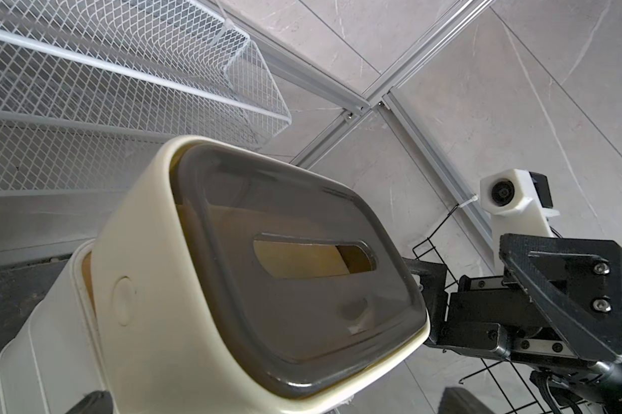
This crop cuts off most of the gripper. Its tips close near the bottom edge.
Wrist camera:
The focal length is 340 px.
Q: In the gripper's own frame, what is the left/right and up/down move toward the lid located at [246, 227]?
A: Left by 0.5 in and up by 1.1 in
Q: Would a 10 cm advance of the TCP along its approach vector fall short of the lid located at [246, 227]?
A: No
